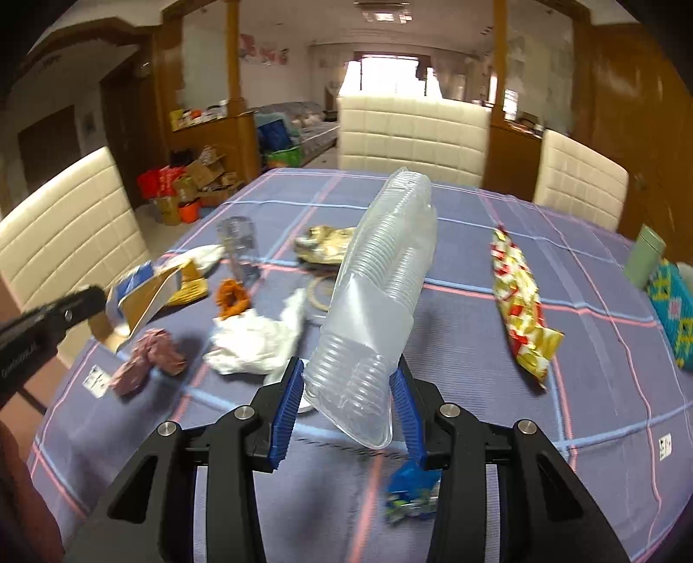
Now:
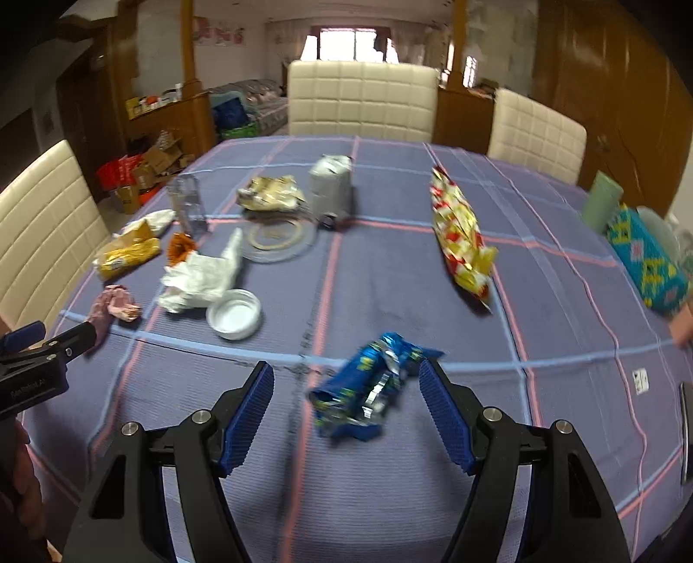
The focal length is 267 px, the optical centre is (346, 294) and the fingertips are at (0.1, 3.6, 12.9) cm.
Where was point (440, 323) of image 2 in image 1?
[500, 405]
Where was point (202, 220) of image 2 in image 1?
[255, 264]
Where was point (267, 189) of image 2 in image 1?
[328, 240]
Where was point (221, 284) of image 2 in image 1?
[281, 351]
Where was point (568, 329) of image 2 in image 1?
[610, 403]
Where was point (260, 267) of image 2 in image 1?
[320, 330]
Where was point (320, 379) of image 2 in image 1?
[385, 461]
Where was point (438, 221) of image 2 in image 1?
[500, 288]
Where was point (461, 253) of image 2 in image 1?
[523, 329]
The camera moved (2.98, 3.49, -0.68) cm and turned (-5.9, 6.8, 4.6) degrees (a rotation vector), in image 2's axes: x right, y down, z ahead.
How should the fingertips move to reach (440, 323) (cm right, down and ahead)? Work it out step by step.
Match in image 1: (500, 405)
Lens distortion: too large to triangulate
Depth ≈ 19.3 cm
Right of the camera ≈ 7.2 cm
Down from the camera ≈ 2.2 cm
From the fingertips = (right, down, depth) − fingertips = (7.2, 2.2, 19.3) − (0.1, 3.6, 12.9) = (7.1, -1.4, 6.4) cm
Between the fingers? no
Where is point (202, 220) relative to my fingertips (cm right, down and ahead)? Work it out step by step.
Match in image 1: (255, 264)
Lens distortion: too large to triangulate
Depth ≈ 25.3 cm
Right of the camera ≈ -15.7 cm
Down from the camera ≈ -8.1 cm
From the fingertips = (right, down, depth) − fingertips = (-15.7, -8.1, 25.3) − (0.1, 3.6, 12.9) = (-15.8, -11.7, 12.4) cm
Between the fingers? no
